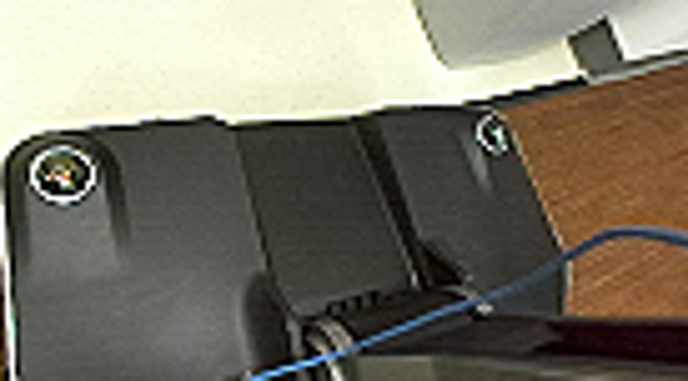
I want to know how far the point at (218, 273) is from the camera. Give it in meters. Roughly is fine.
Roughly 0.43 m.
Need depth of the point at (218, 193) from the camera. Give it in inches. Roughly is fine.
Somewhere near 18 in.
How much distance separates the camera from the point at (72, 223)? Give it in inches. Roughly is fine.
I'd estimate 16 in.
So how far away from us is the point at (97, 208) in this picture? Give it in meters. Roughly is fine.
0.41 m.
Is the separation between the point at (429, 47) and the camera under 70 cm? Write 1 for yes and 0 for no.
0
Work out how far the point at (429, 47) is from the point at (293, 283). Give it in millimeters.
Just about 671 mm.
